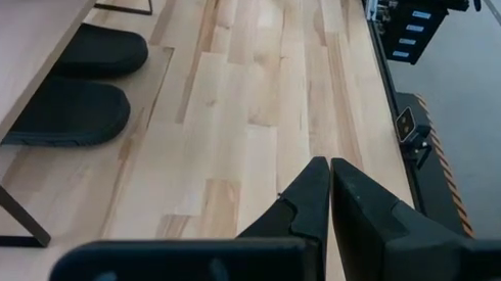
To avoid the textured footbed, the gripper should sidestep right.
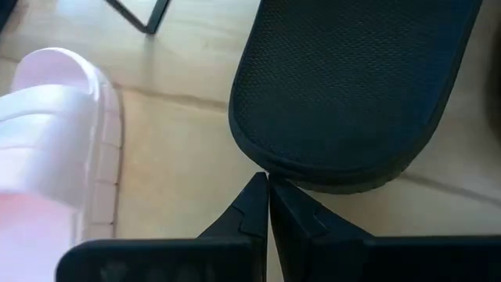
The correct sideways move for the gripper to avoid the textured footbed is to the left.
